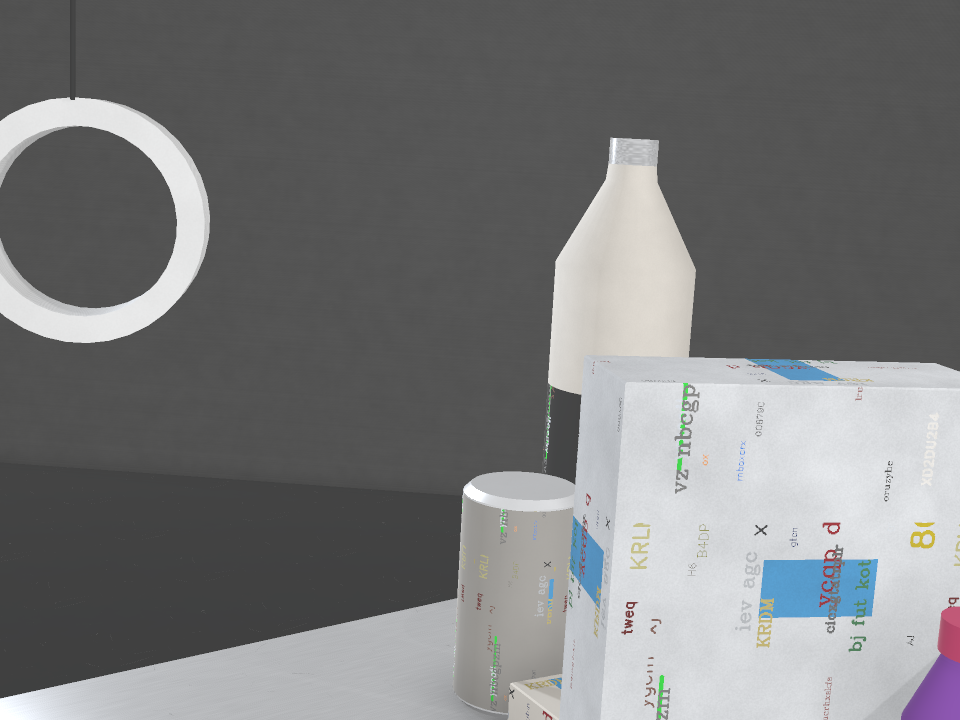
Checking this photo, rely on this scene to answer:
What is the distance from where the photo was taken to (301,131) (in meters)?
3.643

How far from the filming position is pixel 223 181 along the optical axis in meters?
3.683

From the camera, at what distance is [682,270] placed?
0.792 meters

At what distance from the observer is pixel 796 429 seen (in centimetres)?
51.2

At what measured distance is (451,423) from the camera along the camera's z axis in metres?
3.751

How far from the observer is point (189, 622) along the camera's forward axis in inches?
107.10

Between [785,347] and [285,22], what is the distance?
165.6 centimetres

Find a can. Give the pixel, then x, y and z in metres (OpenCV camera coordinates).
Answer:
(511, 585), at (0.017, 0.118, 0.685)

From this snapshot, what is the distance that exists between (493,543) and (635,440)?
202 mm

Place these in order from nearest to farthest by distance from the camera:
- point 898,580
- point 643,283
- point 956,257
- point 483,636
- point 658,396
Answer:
point 658,396
point 898,580
point 483,636
point 643,283
point 956,257

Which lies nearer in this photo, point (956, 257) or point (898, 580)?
point (898, 580)

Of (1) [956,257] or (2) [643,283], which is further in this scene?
(1) [956,257]

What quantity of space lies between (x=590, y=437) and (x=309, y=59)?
322.8 cm

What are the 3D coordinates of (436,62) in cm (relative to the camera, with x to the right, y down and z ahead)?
(-12.0, -81.8, 358.5)

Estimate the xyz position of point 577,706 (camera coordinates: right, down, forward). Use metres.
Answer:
(0.041, 0.147, 0.553)

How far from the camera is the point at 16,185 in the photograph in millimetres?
3728

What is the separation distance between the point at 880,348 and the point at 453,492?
1272 millimetres

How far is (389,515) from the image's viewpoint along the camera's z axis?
3.553 m
